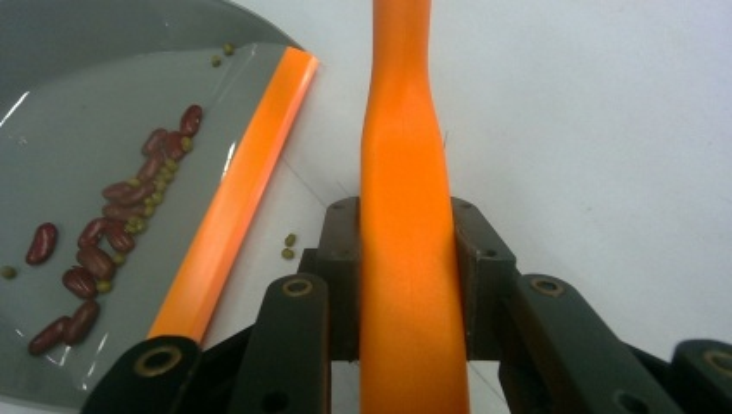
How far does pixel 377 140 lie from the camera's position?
0.106m

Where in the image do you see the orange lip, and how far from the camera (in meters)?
(242, 188), 0.155 meters

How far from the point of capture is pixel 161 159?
17.9 cm

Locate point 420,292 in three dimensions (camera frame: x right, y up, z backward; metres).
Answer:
(0.012, -0.018, -0.081)

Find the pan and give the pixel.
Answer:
(78,130)

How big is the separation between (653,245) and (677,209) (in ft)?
0.075

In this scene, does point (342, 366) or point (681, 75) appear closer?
point (342, 366)

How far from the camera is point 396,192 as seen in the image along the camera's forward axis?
0.094 m

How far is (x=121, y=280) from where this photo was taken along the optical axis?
0.155 meters

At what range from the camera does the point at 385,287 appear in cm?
8.1

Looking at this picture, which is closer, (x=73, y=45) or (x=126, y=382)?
(x=126, y=382)

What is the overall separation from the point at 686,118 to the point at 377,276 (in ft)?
0.645

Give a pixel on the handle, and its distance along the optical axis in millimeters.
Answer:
[406,173], 97 millimeters

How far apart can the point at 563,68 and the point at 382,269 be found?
0.180 m

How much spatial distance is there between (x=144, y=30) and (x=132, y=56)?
1.6cm

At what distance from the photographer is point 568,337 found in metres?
0.057

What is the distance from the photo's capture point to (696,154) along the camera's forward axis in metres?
0.177

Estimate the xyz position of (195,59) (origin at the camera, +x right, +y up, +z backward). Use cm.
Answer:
(-9.4, 8.1, -20.7)

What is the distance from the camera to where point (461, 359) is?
0.249 ft

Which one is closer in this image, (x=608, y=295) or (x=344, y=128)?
(x=608, y=295)
